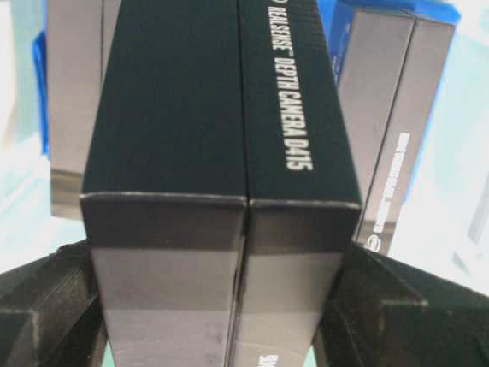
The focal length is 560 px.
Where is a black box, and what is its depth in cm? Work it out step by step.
Pixel: (303, 197)
Endpoints: (249, 200), (360, 204)
Apparent size = √((360 - 249)² + (204 - 200)²) = 111 px
Actual size ≈ 2.0 cm
Distance = focal length · actual size / apparent size = 560 · 2.0 / 111 = 10.1 cm
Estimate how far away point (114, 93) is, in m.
0.114
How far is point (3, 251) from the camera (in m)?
0.353
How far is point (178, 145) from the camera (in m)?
0.107
